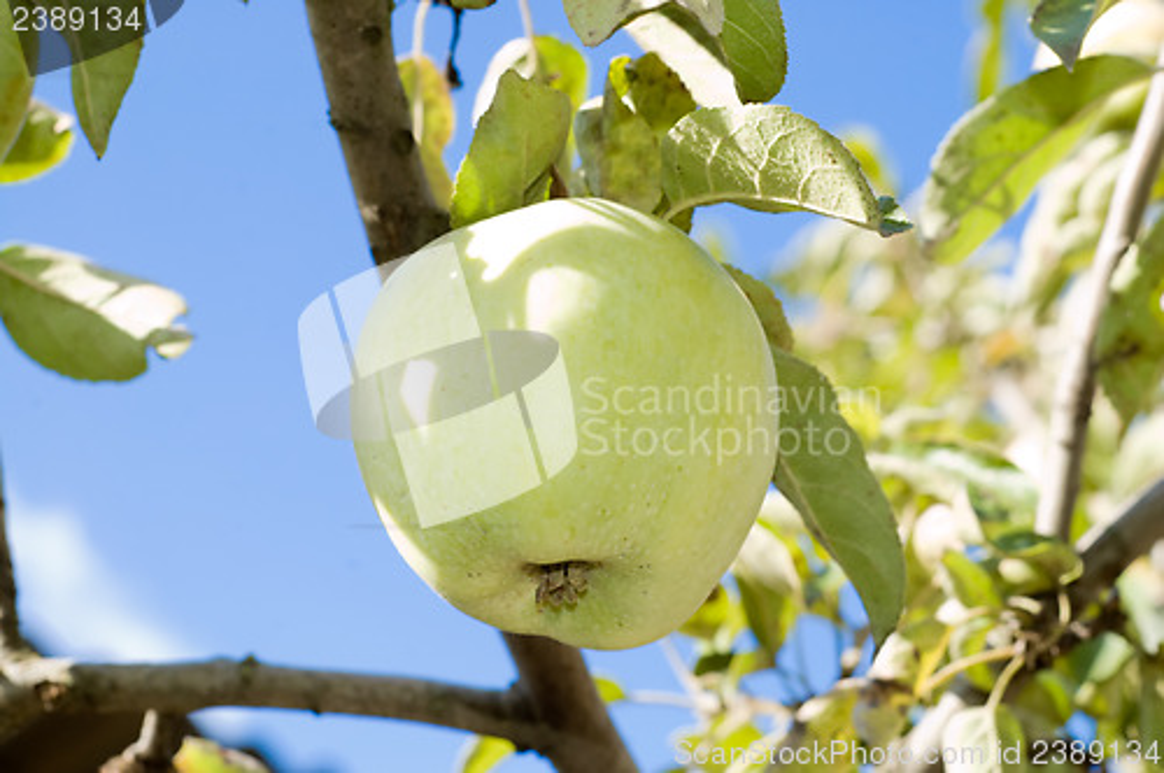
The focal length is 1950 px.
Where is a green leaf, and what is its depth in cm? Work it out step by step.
Pixel: (839, 492)
Edges: (778, 350), (892, 629)
Apparent span = √((892 − 778)² + (629 − 350)²) = 301 px
Real span ≈ 5.8 cm
Distance = focal length × real span ÷ apparent span = 1950 × 5.8 ÷ 301 = 37.6 cm
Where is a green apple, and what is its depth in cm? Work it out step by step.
Pixel: (566, 422)
Edges: (492, 222), (646, 641)
Apparent span = √((646 − 492)² + (641 − 222)²) = 446 px
Real span ≈ 7.3 cm
Distance = focal length × real span ÷ apparent span = 1950 × 7.3 ÷ 446 = 31.9 cm
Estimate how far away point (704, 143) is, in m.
0.344
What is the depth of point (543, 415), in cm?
31.3
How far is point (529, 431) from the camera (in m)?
0.314
